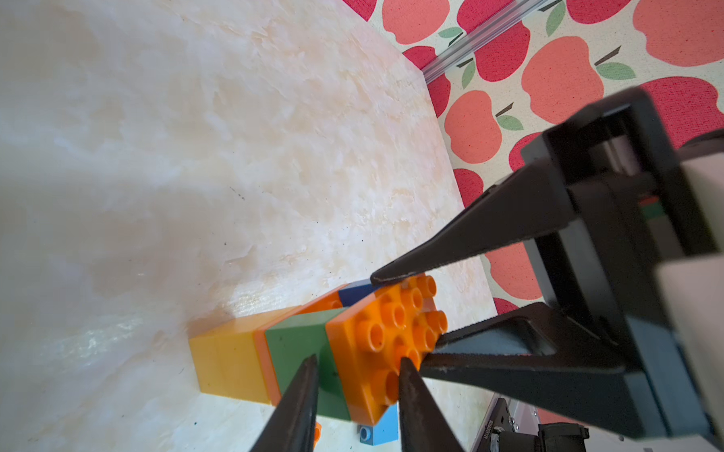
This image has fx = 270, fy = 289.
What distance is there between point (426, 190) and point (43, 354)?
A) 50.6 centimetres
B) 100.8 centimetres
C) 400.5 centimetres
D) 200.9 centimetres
A

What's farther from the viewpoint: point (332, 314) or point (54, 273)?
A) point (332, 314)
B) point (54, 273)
B

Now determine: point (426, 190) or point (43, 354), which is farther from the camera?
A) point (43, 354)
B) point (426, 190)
B

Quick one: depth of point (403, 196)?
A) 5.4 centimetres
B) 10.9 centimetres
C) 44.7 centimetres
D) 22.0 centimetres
C

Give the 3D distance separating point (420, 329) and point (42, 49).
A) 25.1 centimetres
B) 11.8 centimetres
A

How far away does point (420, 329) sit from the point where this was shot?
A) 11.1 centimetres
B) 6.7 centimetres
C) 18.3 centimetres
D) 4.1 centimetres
A

